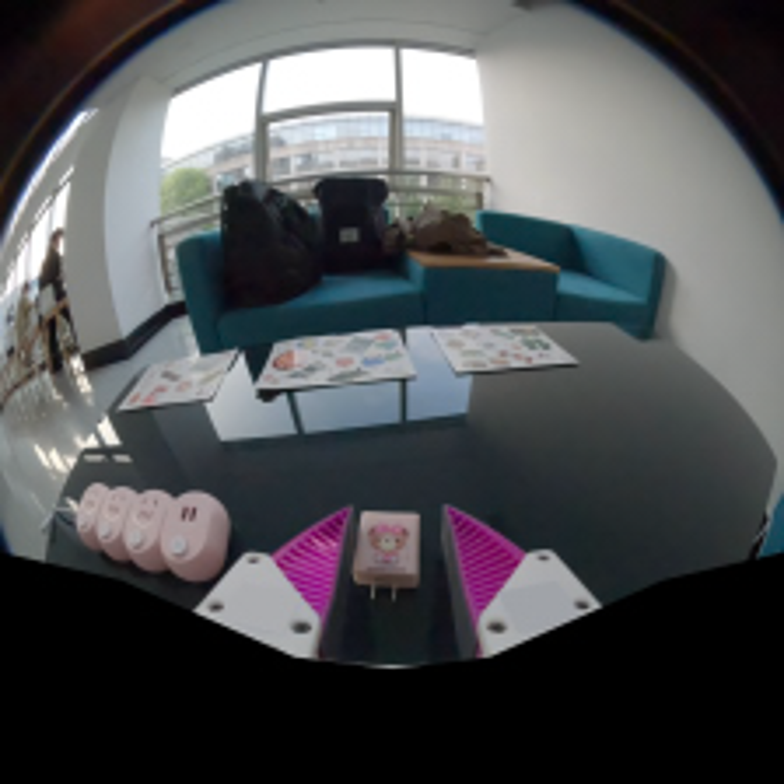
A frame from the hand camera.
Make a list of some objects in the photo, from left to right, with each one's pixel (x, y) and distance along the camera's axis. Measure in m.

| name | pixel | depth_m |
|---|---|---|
| sticker sheet | [194, 379] | 0.408 |
| pink charger | [194, 533] | 0.164 |
| black backpack | [271, 243] | 0.719 |
| black backpack | [355, 211] | 1.054 |
| sticker sheet | [379, 355] | 0.444 |
| teal sofa | [407, 295] | 0.828 |
| brown jacket | [435, 229] | 0.847 |
| sticker sheet | [516, 344] | 0.467 |
| teal sofa | [603, 278] | 1.194 |

